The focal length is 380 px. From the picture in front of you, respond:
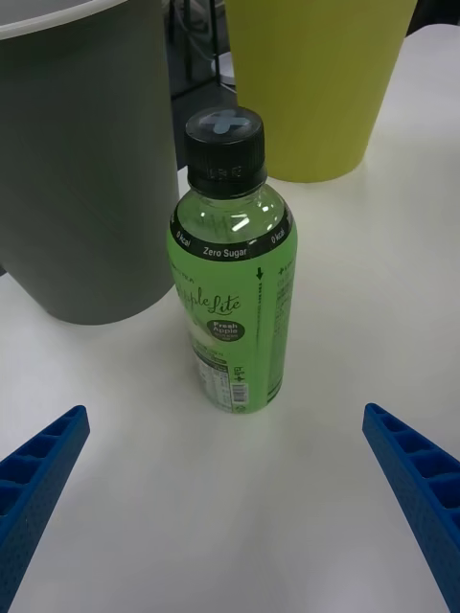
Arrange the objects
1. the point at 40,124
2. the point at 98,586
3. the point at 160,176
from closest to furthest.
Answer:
the point at 40,124 < the point at 98,586 < the point at 160,176

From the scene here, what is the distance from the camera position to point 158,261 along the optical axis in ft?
1.070

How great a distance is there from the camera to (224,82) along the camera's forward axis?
2283mm

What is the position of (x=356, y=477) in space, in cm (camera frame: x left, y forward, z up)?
(-8.6, 25.3, -11.4)

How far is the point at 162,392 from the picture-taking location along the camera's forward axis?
11.82 inches

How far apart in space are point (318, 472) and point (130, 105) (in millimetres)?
262

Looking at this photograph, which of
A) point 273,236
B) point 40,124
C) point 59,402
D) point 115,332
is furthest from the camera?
point 115,332

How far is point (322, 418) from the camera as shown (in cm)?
27.9

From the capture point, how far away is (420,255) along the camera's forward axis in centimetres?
37.2

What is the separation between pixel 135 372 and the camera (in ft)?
1.027

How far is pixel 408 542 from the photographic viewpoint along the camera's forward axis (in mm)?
229

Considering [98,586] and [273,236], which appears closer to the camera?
[273,236]

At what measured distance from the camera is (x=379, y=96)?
0.396m

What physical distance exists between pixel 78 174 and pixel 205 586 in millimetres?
257

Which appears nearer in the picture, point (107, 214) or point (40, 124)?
point (40, 124)

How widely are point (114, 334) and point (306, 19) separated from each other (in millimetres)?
315

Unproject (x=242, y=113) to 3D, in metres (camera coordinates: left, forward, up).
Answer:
(-0.005, 0.141, 0.074)

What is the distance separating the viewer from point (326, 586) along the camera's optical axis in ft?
0.716

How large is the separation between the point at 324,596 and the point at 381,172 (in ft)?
1.416

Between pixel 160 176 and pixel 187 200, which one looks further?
pixel 160 176

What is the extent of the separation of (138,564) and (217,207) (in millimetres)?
220

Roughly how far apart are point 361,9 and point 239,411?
33.9cm

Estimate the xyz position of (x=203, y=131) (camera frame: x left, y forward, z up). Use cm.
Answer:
(0.9, 13.5, 6.4)
